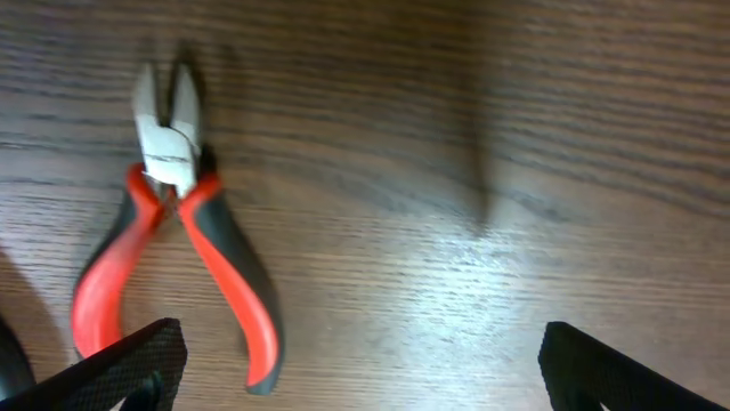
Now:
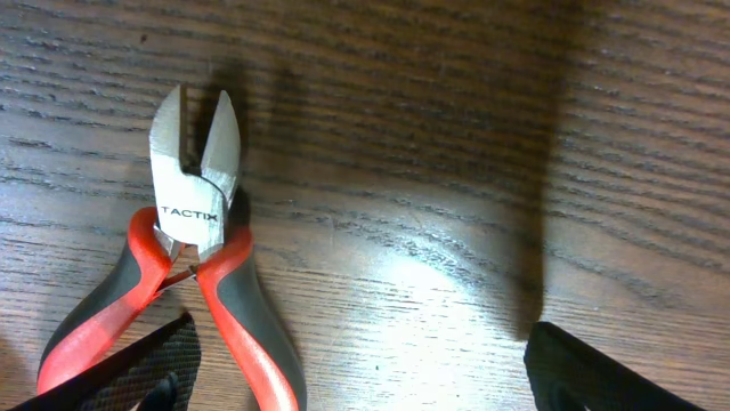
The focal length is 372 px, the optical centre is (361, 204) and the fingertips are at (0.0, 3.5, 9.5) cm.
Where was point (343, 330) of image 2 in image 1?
[309, 259]
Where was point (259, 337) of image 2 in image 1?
[235, 262]
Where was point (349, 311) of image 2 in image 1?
[310, 240]
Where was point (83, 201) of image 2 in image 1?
[86, 160]
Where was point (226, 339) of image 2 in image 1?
[209, 266]
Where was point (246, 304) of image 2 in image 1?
[219, 231]
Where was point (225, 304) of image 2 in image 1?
[203, 232]
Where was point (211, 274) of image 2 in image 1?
[189, 206]
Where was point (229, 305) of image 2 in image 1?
[207, 233]
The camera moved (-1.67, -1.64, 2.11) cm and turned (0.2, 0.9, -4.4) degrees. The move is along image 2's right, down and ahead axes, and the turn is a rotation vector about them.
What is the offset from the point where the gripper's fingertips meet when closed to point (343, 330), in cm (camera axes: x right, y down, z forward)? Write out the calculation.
Match in image 1: (309, 259)
Lens distortion: small
Corrected for the turn = (309, 259) rotated by (-0.2, -0.9, 4.4) degrees = (299, 256)
Disparity in y = 256 - 330 = -74 px
Pixels from centre = 256 - 204 = 52 px
Depth = (focal length * move down - pixels from centre * move ahead) / disparity = (372 * (-1.64) - 52 * 2.11) / (-74) = (-610.08 - 109.72) / (-74) = -719.8 / (-74) = 9.7 cm
Right of the camera = (x - centre x) * depth / focal length = (343 - 361) * 9.7 / 372 = -0.5 cm
Down from the camera = (y - centre y) * depth / focal length = (330 - 204) * 9.7 / 372 = 3.3 cm
Offset = (right, down, depth) - fingertips = (-0.5, 3.3, 9.7) - (0.0, 3.5, 9.5) = (-0.5, -0.2, 0.2) cm
Would the fingertips close on that exact spot? yes
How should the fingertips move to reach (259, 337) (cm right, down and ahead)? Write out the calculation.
Match in image 1: (235, 262)
Lens distortion: small
Corrected for the turn = (235, 262) rotated by (-0.2, -0.9, 4.4) degrees = (224, 254)
Disparity in y = 254 - 337 = -83 px
Pixels from centre = 254 - 204 = 50 px
Depth = (focal length * move down - pixels from centre * move ahead) / disparity = (372 * (-1.64) - 50 * 2.11) / (-83) = (-610.08 - 105.5) / (-83) = -715.58 / (-83) = 8.6 cm
Right of the camera = (x - centre x) * depth / focal length = (259 - 361) * 8.6 / 372 = -2.4 cm
Down from the camera = (y - centre y) * depth / focal length = (337 - 204) * 8.6 / 372 = 3.1 cm
Offset = (right, down, depth) - fingertips = (-2.4, 3.1, 8.6) - (0.0, 3.5, 9.5) = (-2.4, -0.4, -0.9) cm
Would the fingertips close on that exact spot? maybe
